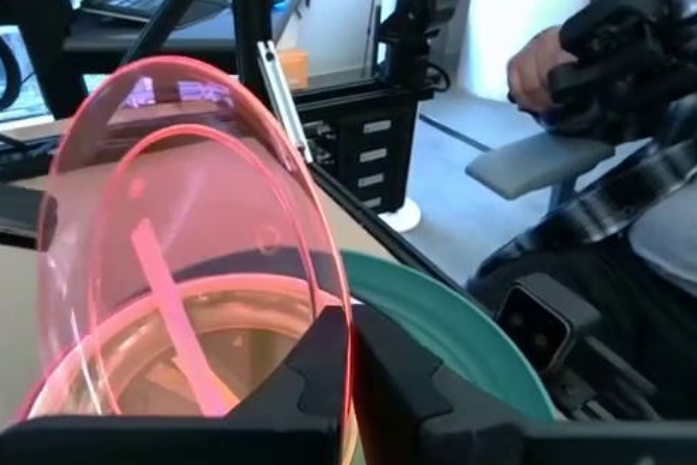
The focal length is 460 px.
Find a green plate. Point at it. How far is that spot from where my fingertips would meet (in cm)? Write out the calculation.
Where the fingertips would meet: pixel (343, 323), depth ≈ 11.0 cm
Green plate: pixel (443, 321), depth ≈ 28.5 cm
Forward = object depth − fingertip depth = 28.5 − 11.0 = 17.5 cm
Right of the fingertips ≈ 7.8 cm
Down from the fingertips ≈ 3.0 cm
Distance = √(forward² + right² + down²) = √(17.5² + 7.8² + 3.0²) = 19.4 cm
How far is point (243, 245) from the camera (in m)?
0.13
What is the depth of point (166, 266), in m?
0.14
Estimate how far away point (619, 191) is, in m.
0.63
